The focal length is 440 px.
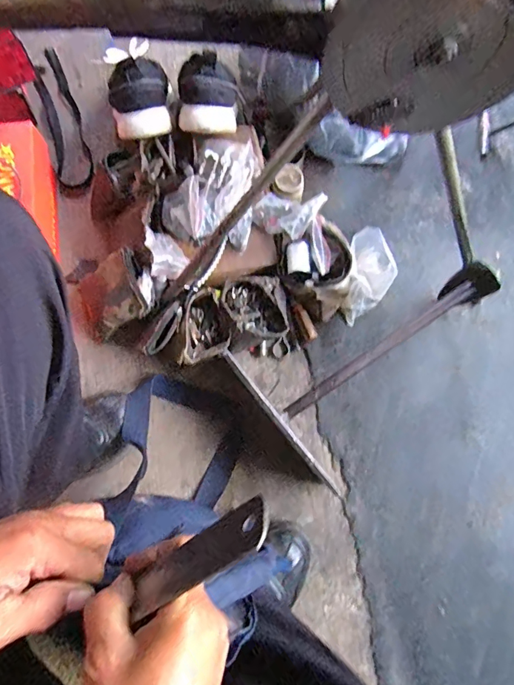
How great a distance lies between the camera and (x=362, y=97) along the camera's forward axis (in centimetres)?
35.9

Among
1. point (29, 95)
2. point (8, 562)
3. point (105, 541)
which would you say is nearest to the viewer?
point (8, 562)

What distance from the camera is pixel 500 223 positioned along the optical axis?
76.8 cm

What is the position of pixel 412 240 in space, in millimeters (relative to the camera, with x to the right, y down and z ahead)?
(260, -170, 741)

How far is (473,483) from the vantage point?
66.6 cm

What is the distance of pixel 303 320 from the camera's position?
0.693 meters

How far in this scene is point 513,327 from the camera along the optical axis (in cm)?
71.1

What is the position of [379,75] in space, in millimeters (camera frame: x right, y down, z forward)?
(94, -205, 340)

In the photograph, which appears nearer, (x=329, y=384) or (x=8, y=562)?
(x=8, y=562)

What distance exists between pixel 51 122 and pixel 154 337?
0.424m

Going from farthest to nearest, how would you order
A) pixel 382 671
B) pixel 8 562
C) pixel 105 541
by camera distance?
pixel 382 671
pixel 105 541
pixel 8 562

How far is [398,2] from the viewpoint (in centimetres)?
28.7

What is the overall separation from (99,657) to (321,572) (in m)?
0.476

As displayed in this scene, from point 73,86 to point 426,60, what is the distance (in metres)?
0.667

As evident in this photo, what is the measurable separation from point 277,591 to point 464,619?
11.26 inches

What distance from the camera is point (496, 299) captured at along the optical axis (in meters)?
0.722

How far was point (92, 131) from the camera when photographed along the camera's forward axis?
72.0cm

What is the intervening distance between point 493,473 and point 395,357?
0.730 ft

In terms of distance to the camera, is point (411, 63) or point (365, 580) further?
point (365, 580)

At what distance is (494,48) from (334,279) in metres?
0.332

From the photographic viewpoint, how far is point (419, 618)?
2.085 feet

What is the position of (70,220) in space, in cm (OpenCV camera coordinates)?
(-30.5, -19.9, 72.3)

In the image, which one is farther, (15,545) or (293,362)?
(293,362)
